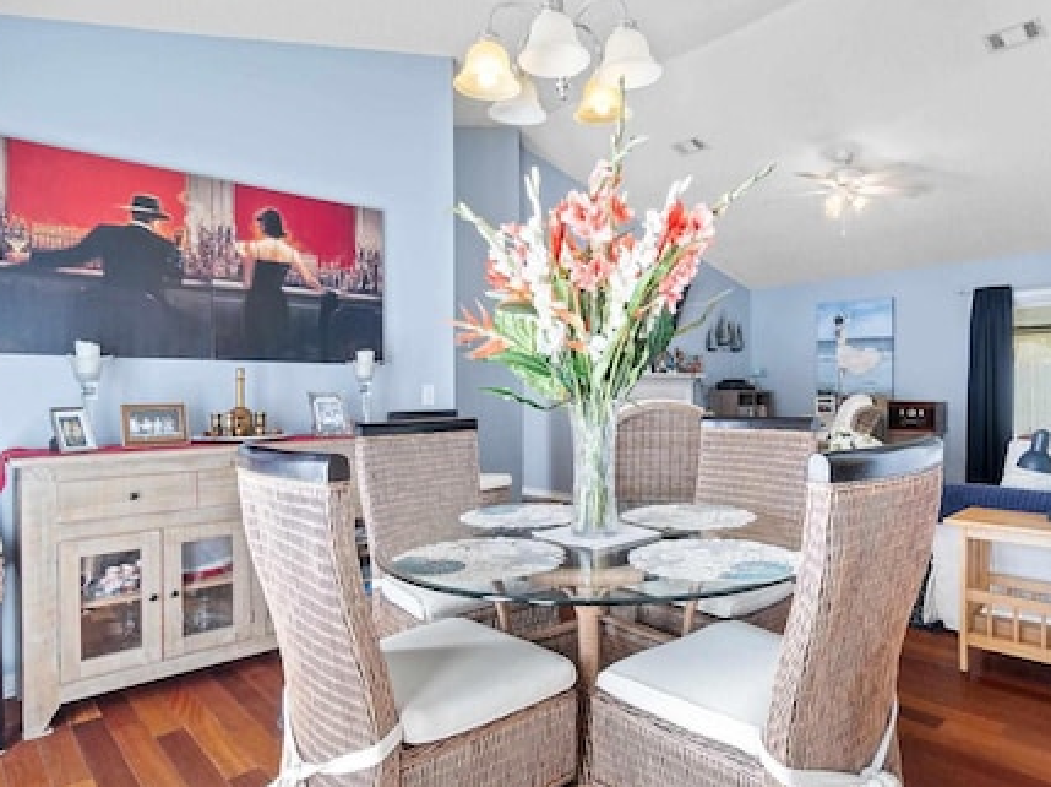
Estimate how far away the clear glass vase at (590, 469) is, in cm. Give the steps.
Edges: (592, 403), (597, 534)
Physical span ≈ 31.5 cm
Span in pixels = √((597 − 592)² + (534 − 403)²) = 131 px
Focal length ≈ 710 px
Depth = focal length × physical span / span in pixels = 710 × 31.5 / 131 = 170.7 cm
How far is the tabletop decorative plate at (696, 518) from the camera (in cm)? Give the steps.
Edges: (622, 520), (756, 516)
Physical span ≈ 37.0 cm
Span in pixels = √((756 − 622)² + (520 − 516)²) = 134 px
Depth = focal length × physical span / span in pixels = 710 × 37.0 / 134 = 196.0 cm
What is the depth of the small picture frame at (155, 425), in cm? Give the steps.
Edges: (120, 425), (187, 423)
Physical span ≈ 26.2 cm
Span in pixels = √((187 − 120)² + (425 − 423)²) = 67 px
Depth = focal length × physical span / span in pixels = 710 × 26.2 / 67 = 277.6 cm
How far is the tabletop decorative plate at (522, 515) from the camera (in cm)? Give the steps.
Edges: (459, 517), (572, 517)
Physical span ≈ 31.4 cm
Span in pixels = 572 − 459 = 113 px
Depth = focal length × physical span / span in pixels = 710 × 31.4 / 113 = 197.3 cm
